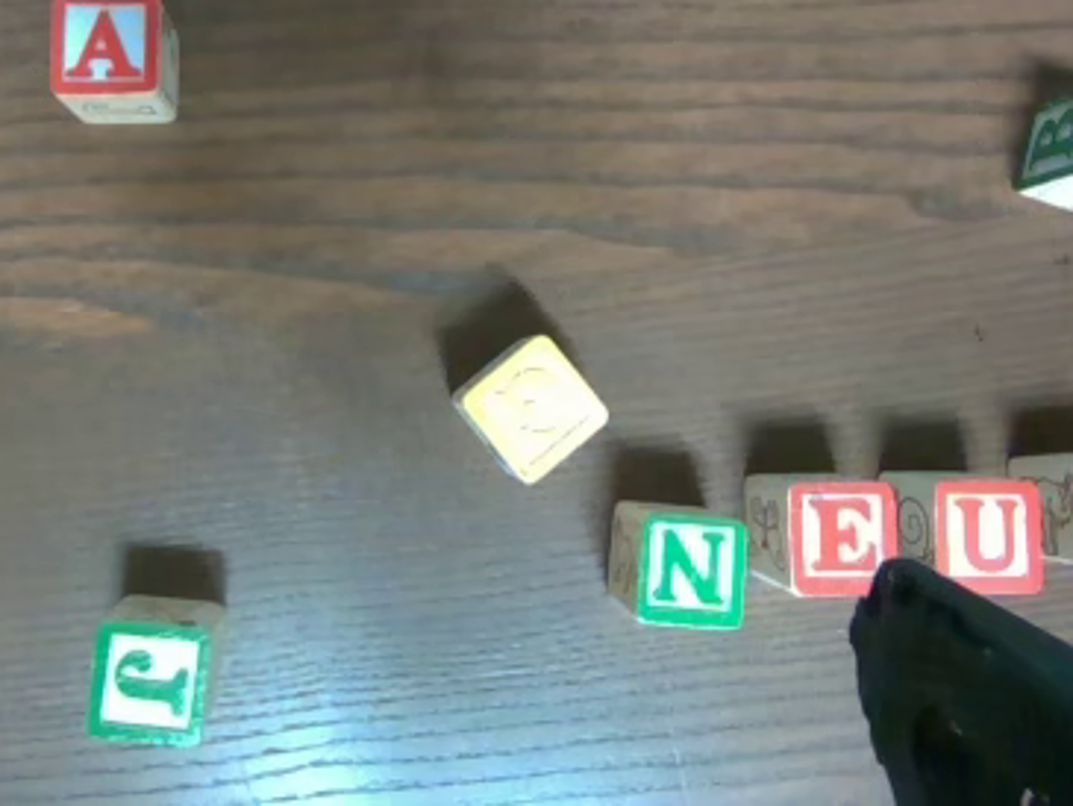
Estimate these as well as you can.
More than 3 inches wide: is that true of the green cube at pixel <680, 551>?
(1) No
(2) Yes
(1) No
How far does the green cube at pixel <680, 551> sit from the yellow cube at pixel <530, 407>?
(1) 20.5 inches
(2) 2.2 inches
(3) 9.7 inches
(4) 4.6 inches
(2) 2.2 inches
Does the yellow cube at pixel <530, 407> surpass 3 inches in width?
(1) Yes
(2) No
(2) No
